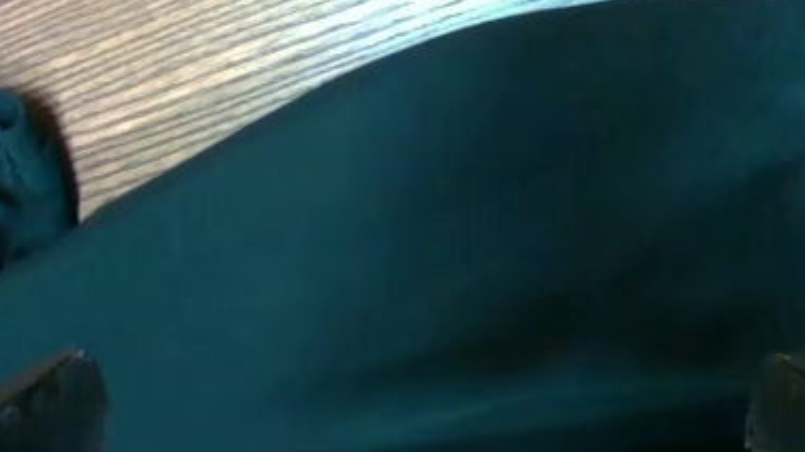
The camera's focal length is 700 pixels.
Determine if the end effector, advanced 300 mm along its pointing direction, would still be short of the cloth at (435, 307). Write 1 for yes and 0 for no. 0
Please check if the fingers are aligned to the cloth at (435, 307) within 50 mm. Write 1 for yes and 0 for no. 0
